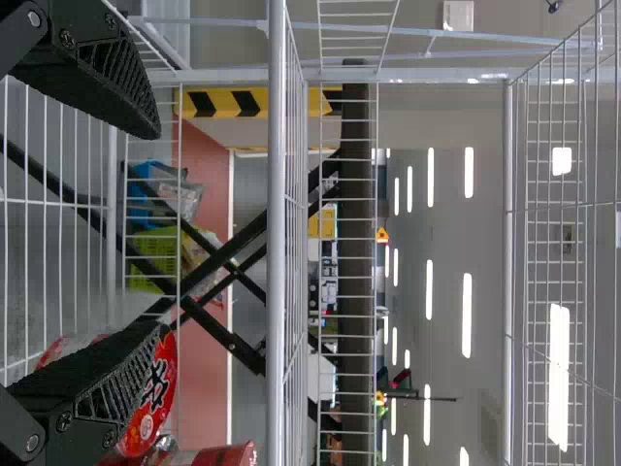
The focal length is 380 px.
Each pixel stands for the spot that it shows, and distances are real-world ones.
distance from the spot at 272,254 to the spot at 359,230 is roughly 27.4 centimeters
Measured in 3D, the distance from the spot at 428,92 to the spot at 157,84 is 122.3 centimeters.
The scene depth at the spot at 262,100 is 156.5 centimeters.
